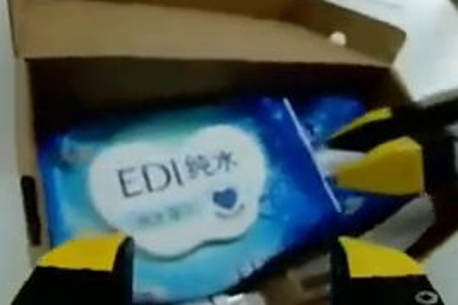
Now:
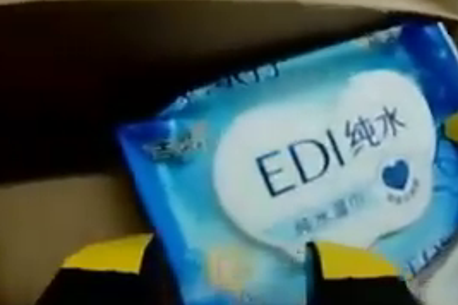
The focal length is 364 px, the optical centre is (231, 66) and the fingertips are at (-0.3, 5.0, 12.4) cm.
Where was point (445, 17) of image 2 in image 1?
[376, 66]
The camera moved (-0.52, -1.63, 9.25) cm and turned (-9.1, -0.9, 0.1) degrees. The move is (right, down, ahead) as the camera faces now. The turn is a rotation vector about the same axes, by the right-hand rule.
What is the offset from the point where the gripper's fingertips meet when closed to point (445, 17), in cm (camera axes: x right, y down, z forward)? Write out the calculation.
Same point in image 1: (376, 66)
Lens distortion: too large to triangulate
Estimated depth: about 20.0 cm
Right of the camera: about 13.5 cm
Down from the camera: about -3.0 cm
Offset = (right, down, depth) - fingertips = (13.5, -3.0, 20.0) - (-0.3, 5.0, 12.4) = (13.8, -8.0, 7.6) cm
Between the fingers? no
